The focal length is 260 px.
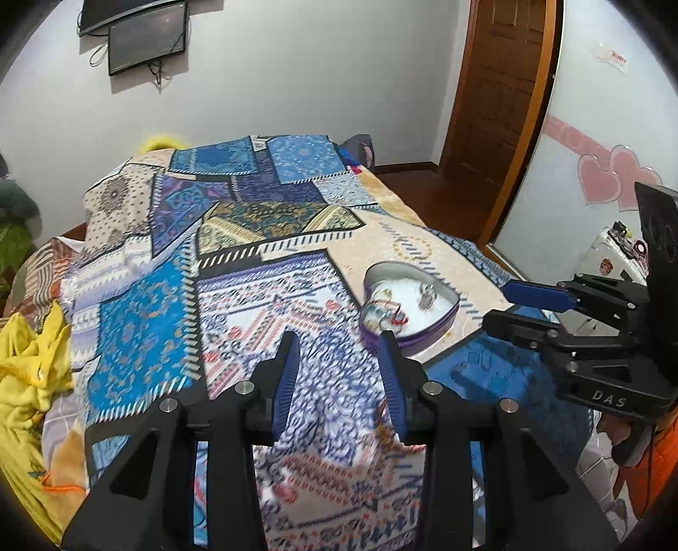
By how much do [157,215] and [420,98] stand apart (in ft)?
6.336

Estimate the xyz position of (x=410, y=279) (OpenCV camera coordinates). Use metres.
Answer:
(0.078, 0.007, 0.279)

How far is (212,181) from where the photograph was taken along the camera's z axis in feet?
1.904

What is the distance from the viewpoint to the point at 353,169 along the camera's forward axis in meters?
0.712

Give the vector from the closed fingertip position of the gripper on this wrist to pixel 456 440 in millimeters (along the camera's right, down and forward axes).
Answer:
(30, 8, -79)

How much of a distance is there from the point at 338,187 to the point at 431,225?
1060 millimetres

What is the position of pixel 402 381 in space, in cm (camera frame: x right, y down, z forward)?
(2.1, 3.6, 8.0)

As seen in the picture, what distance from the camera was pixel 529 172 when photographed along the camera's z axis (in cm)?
89.0

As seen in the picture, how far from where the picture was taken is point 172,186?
464 millimetres

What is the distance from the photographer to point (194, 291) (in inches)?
10.59

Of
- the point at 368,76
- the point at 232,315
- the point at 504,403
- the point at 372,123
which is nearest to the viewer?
the point at 504,403

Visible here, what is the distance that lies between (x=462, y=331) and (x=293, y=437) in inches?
7.35

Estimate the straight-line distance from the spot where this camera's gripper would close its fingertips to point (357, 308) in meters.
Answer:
0.146

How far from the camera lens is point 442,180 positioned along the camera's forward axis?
201.6cm

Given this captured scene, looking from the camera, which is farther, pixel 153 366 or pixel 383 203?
pixel 383 203

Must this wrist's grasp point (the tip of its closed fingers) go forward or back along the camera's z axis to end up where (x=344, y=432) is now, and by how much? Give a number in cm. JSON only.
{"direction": "forward", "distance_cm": 4.9}

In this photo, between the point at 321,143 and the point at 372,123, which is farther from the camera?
the point at 372,123

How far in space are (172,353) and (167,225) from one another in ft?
0.964

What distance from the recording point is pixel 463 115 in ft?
5.283

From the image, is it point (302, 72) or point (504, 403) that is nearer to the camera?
point (504, 403)

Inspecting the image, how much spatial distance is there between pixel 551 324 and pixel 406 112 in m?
1.977

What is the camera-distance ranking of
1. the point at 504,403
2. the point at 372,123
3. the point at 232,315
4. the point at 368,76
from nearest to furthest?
the point at 504,403
the point at 232,315
the point at 368,76
the point at 372,123

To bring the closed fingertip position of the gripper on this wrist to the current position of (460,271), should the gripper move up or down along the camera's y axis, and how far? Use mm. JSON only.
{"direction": "up", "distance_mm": 37}

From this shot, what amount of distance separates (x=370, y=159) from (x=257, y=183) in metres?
0.994

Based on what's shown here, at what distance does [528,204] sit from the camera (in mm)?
949

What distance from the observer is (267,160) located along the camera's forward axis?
679 millimetres

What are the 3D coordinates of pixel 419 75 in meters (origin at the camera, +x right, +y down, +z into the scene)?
(0.582, -1.435, 1.420)
